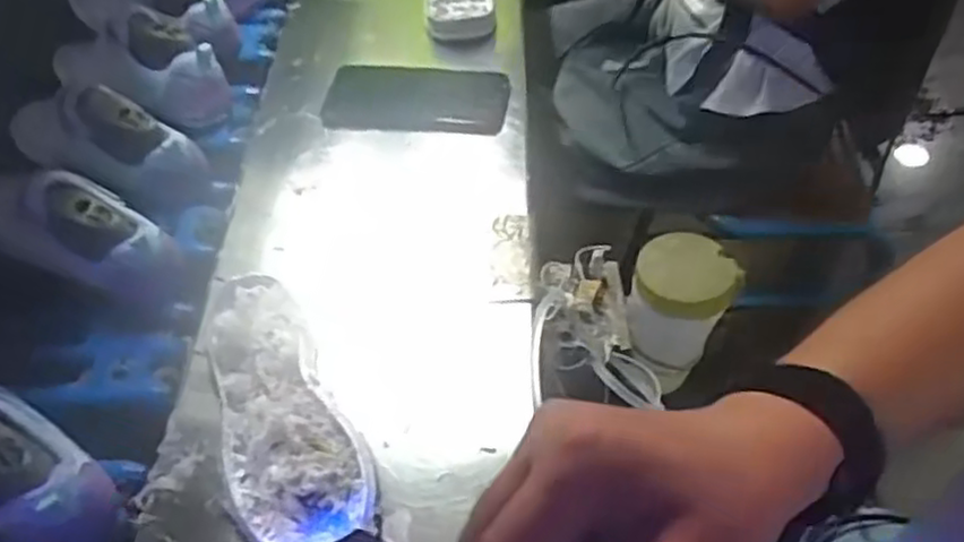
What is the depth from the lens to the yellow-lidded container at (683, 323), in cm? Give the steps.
Edge pixels: (711, 238), (641, 358)
Actual size parallel to the image plane ≈ 11.2 cm
Size in pixels = √((711 − 641)² + (358 − 238)²) = 139 px
Focal length ≈ 780 px
Depth = focal length × actual size ÷ size in pixels = 780 × 11.2 ÷ 139 = 62.8 cm
